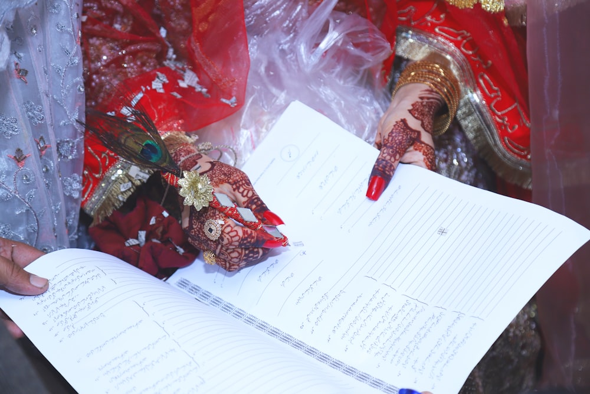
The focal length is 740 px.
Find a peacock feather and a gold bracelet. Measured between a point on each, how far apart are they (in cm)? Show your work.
Peacock feather: at (131, 138), depth ≈ 65.8 cm
Gold bracelet: at (437, 85), depth ≈ 73.0 cm
Gap in the image plane ≈ 29.1 cm
Depth gap = 73.0 − 65.8 = 7.2 cm
Straight-line distance = √(gap in the image plane² + depth gap²) = √(29.1² + 7.2²) = 30.0 cm
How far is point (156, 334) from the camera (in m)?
0.544
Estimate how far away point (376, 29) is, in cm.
74.4
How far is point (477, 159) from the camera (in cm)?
78.1
